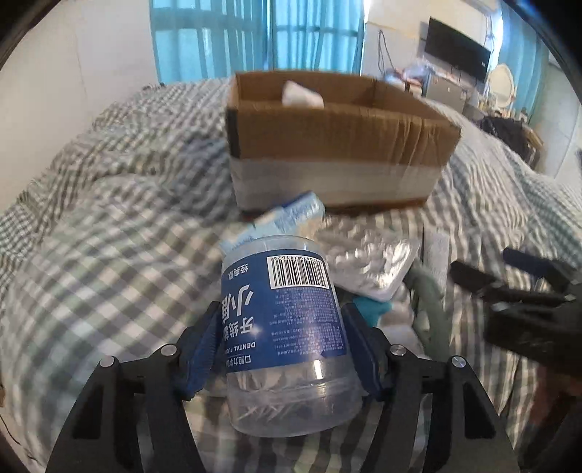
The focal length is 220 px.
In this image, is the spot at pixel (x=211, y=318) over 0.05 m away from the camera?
yes

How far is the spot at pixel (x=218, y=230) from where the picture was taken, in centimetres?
Somewhere near 18.0 cm.

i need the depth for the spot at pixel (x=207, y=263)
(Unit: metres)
Depth: 0.161 m.

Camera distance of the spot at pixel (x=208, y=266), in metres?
Maybe 0.159 m.

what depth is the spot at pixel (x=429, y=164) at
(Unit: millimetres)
Depth: 164 mm.

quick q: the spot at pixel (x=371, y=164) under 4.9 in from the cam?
no

